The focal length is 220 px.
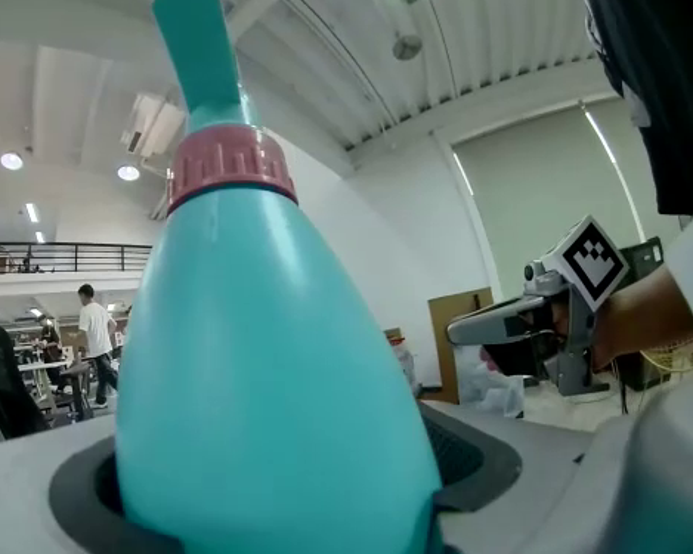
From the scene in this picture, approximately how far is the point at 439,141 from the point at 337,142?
1093mm

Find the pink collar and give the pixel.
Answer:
(231, 164)

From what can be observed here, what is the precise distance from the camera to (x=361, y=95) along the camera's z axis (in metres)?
1.778

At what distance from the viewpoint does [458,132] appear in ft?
6.960

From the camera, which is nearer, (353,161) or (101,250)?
(353,161)

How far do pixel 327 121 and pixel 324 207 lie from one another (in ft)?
3.480

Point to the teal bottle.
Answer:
(269, 424)

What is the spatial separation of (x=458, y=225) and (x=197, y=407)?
2.495 metres

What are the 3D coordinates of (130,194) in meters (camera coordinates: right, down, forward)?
(-5.662, -2.469, 4.156)

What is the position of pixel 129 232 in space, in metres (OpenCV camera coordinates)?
(-5.624, -1.355, 4.155)

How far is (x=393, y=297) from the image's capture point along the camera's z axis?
245.0cm

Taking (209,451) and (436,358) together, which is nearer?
(209,451)

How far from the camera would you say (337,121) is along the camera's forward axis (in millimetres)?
2070

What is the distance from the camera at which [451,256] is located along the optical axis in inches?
86.86

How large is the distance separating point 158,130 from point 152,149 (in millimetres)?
618

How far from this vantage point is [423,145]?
89.78 inches

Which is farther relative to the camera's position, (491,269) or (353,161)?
(353,161)

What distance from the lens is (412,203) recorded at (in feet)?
7.763

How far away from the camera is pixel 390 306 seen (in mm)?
2466
